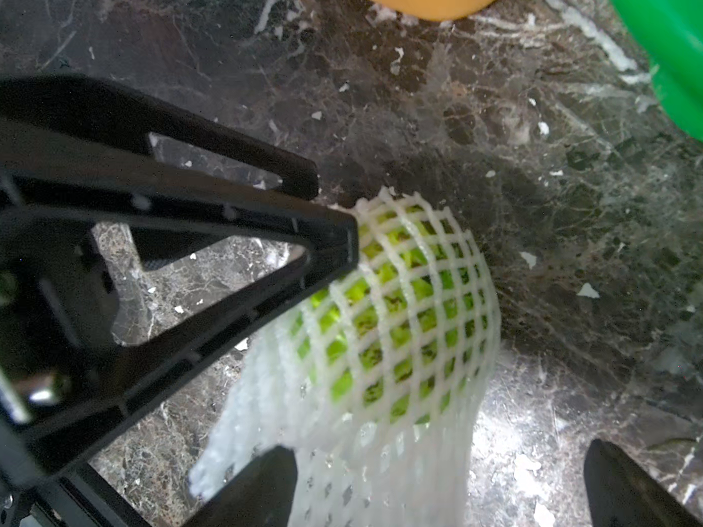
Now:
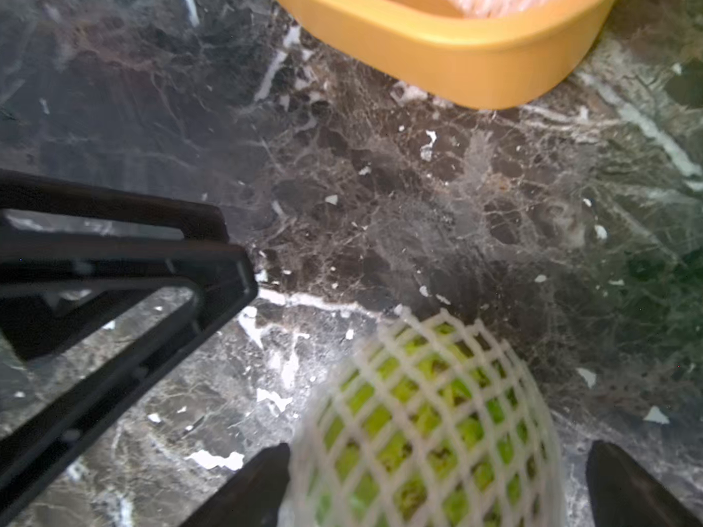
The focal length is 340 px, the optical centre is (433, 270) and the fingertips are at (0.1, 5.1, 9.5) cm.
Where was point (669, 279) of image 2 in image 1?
[603, 167]
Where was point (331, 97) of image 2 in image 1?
[316, 24]
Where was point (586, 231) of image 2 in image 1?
[531, 128]
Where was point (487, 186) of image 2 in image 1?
[446, 93]
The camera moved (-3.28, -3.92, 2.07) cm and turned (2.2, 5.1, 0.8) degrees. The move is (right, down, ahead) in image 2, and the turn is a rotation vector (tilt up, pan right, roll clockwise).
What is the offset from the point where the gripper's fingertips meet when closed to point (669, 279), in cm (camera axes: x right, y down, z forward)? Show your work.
In image 1: (603, 167)
Lens distortion: small
Without the rotation = (603, 167) rotated by (-2.2, -5.1, -0.8) degrees = (564, 183)
Shift in x = 564 - 669 = -105 px
Pixels from centre = 564 - 433 = 131 px
Depth = (focal length × move right - pixels from centre × move ahead) / shift = (340 × (-3.28) - 131 × 2.07) / (-105) = (-1115.2 - 271.17) / (-105) = -1386.37 / (-105) = 13.2 cm
Right of the camera = (x - centre x) × depth / focal length = (669 - 433) × 13.2 / 340 = 9.2 cm
Down from the camera = (y - centre y) × depth / focal length = (279 - 270) × 13.2 / 340 = 0.3 cm
Offset = (right, down, depth) - fingertips = (9.2, 0.3, 13.2) - (0.1, 5.1, 9.5) = (9.1, -4.8, 3.7) cm
Would closing now pinch that exact spot? no
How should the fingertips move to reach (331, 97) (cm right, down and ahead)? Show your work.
In image 1: (316, 24)
Lens distortion: small, but non-square pixels can throw off triangulation
Depth by eye ≈ 16.0 cm
Right of the camera ≈ -4.8 cm
Down from the camera ≈ -7.6 cm
Offset = (right, down, depth) - fingertips = (-4.8, -7.6, 16.0) - (0.1, 5.1, 9.5) = (-4.9, -12.7, 6.5) cm
Would closing now pinch that exact spot? no
